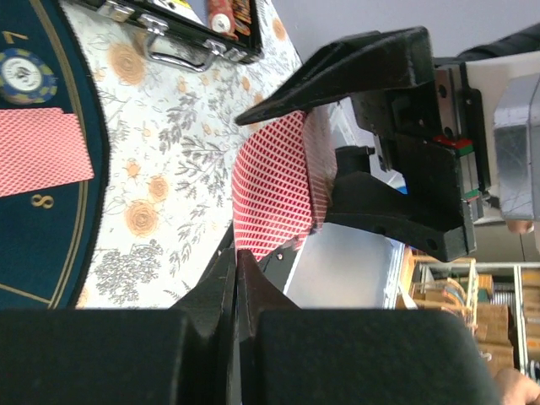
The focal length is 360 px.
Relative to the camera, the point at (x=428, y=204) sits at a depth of 207 mm.
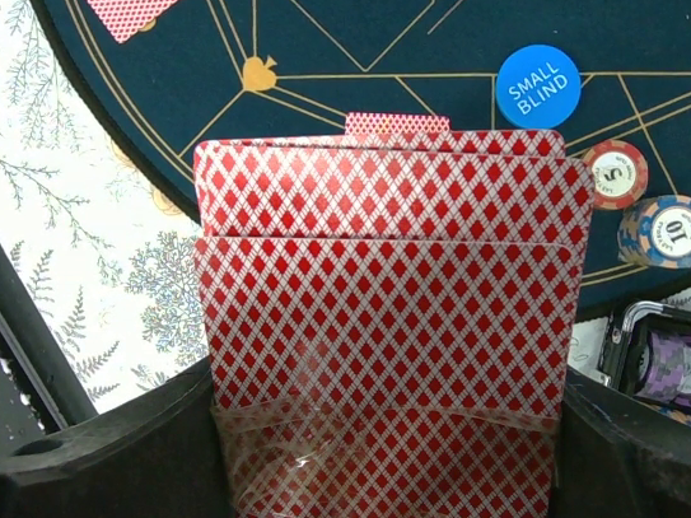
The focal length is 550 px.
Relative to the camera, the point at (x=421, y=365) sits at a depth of 95 mm.
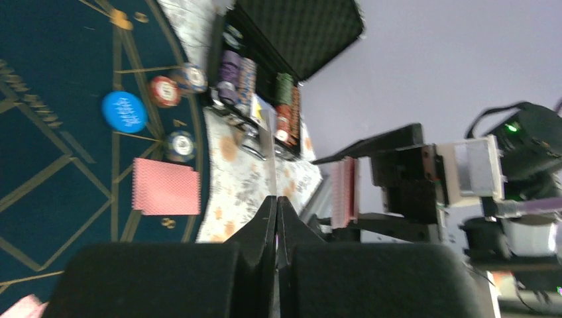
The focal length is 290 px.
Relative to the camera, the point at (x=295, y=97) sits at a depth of 695 mm.
